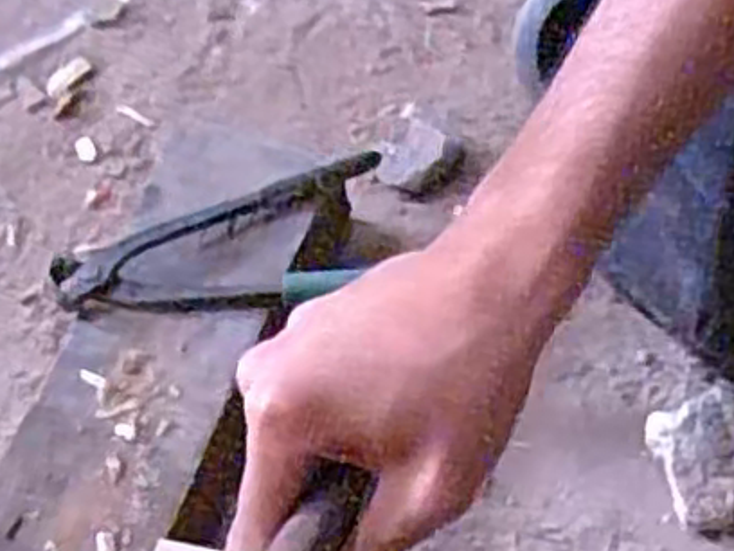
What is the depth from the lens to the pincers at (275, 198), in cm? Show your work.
Edges: (50, 277), (380, 162)
Actual size across the view ≈ 21.7 cm
Size in the image = sqrt((380 - 50)^2 + (277 - 162)^2) = 349 px
Focal length ≈ 1130 px
Depth = focal length * actual size / size in the image = 1130 * 21.7 / 349 = 70.3 cm
